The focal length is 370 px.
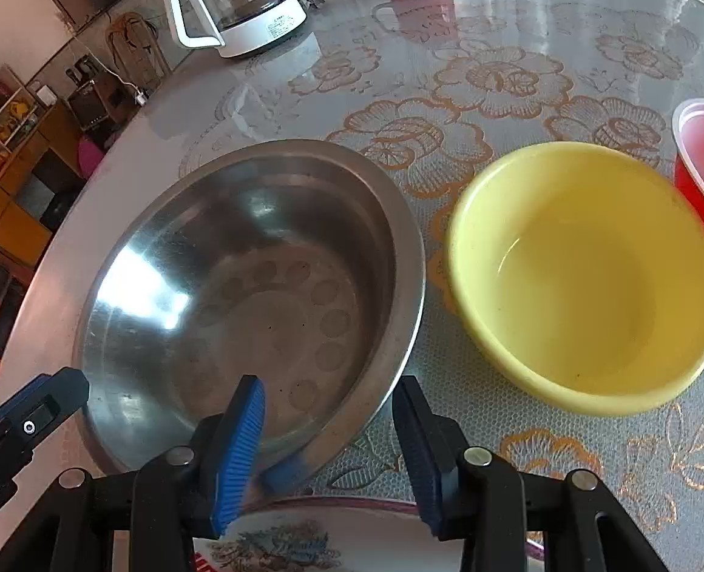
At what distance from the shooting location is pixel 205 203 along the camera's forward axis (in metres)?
0.18

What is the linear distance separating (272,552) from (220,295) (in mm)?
132

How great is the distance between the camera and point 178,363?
0.18 meters

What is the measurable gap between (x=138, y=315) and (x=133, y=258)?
0.03 metres

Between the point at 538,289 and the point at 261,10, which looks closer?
the point at 538,289

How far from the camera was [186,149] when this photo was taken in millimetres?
319

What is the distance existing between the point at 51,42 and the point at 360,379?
2816 mm

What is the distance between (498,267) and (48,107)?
10.011 ft

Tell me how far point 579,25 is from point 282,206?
0.35m

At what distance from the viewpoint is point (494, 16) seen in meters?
0.29

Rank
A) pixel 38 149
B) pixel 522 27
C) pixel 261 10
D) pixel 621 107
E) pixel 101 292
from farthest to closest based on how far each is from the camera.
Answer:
pixel 38 149 → pixel 261 10 → pixel 522 27 → pixel 621 107 → pixel 101 292

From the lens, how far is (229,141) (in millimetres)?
297

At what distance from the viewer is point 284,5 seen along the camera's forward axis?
367mm

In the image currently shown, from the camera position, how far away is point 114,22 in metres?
1.35

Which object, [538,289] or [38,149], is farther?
[38,149]

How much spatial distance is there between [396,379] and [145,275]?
147 mm

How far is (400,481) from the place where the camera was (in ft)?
0.43

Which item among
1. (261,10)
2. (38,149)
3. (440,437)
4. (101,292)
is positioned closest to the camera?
(440,437)

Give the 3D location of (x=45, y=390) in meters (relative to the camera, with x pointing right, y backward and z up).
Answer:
(-0.123, -0.109, -0.043)

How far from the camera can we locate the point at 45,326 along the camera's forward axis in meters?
0.26

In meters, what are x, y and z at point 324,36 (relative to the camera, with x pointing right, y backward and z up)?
(-0.026, -0.367, 0.293)

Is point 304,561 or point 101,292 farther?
point 101,292

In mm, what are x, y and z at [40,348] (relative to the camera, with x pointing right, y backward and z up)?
(-280, -248, -58)
